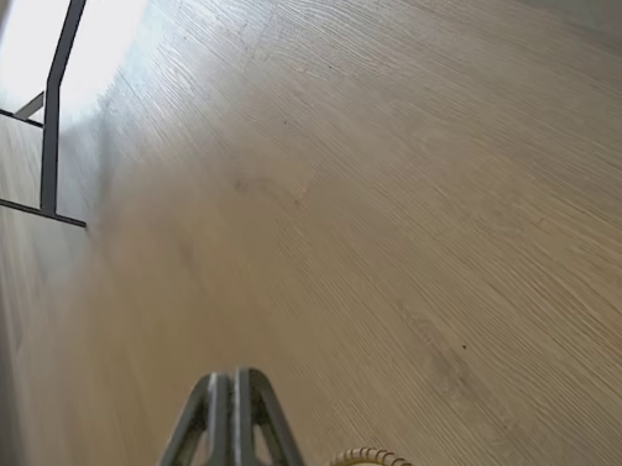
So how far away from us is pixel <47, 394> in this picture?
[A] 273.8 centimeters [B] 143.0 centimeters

[B] 143.0 centimeters

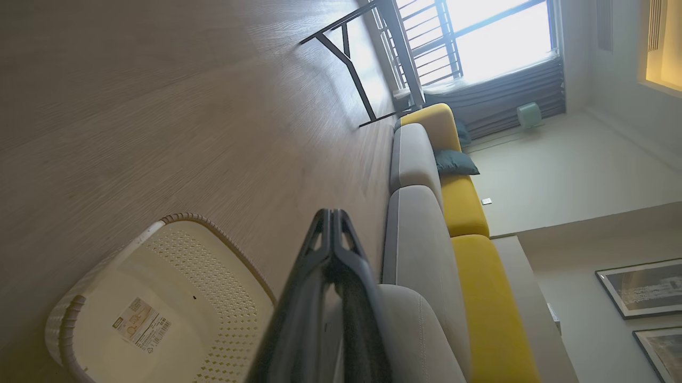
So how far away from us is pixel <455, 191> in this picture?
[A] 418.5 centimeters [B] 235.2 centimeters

[B] 235.2 centimeters

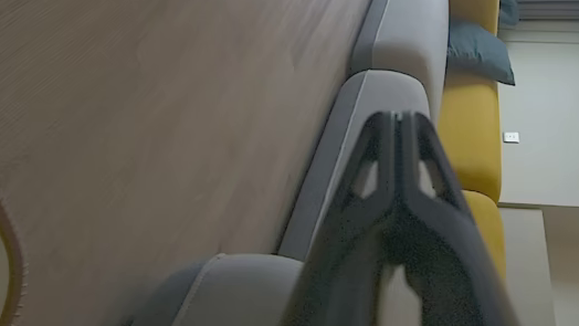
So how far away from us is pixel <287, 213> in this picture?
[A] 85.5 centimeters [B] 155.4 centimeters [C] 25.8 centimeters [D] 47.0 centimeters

[B] 155.4 centimeters

